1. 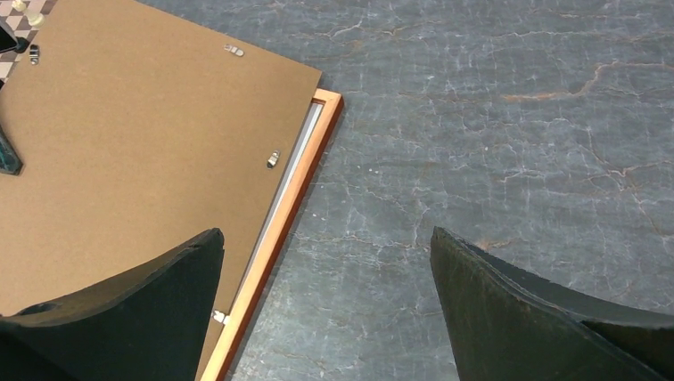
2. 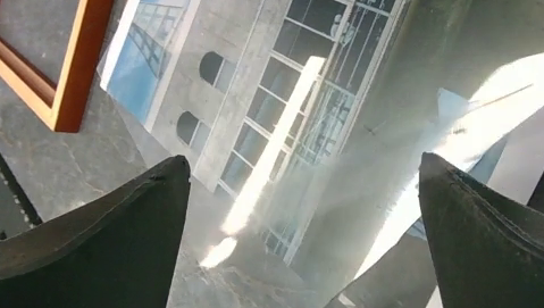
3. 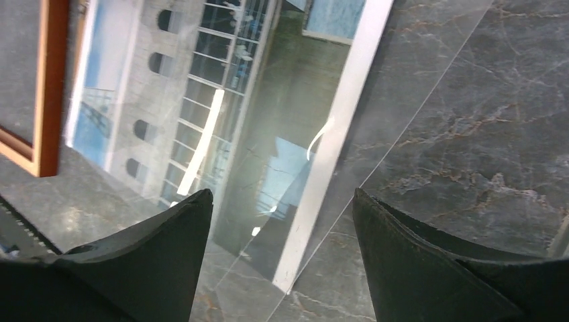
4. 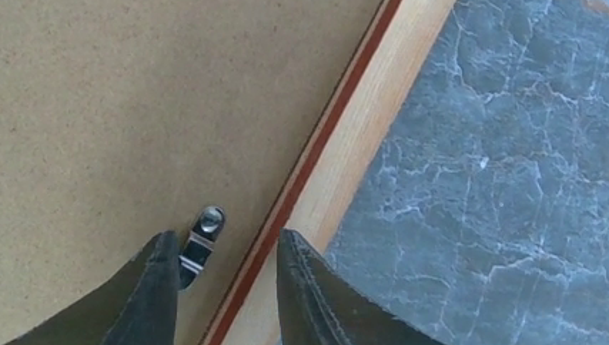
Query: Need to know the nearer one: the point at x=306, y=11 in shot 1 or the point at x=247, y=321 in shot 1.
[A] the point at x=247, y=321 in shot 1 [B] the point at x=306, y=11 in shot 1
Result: A
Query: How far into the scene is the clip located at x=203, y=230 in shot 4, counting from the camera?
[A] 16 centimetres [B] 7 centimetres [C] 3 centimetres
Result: A
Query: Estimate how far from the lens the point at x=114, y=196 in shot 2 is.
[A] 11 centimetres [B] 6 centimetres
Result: A
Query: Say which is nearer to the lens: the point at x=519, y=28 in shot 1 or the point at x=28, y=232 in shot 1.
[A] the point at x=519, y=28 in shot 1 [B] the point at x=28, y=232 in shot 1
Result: B
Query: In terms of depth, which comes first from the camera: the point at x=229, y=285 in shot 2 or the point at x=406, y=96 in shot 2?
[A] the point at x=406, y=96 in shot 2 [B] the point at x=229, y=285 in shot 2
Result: A
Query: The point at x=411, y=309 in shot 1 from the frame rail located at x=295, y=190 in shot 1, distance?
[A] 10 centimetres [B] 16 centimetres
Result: B
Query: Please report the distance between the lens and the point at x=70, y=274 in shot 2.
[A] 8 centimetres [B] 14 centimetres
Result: A
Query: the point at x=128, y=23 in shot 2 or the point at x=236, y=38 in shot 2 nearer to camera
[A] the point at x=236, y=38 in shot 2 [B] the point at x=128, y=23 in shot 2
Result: A
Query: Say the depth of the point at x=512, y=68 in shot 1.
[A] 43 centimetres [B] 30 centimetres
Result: A
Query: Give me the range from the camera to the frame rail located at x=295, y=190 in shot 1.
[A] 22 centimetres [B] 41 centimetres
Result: B
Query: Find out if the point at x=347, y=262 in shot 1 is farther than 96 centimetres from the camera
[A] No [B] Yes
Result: A
